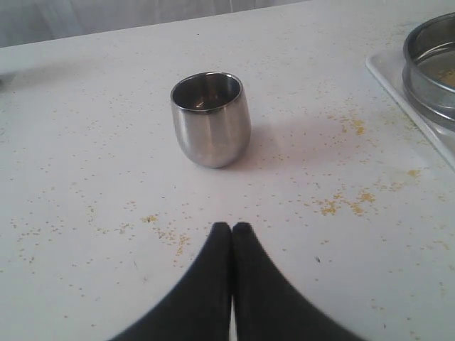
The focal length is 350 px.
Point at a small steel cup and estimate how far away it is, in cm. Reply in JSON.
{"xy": [212, 124], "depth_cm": 30.8}
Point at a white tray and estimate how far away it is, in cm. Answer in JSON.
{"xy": [386, 64], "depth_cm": 46.3}
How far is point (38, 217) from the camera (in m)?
0.332
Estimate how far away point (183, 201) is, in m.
0.325
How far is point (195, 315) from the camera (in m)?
0.067
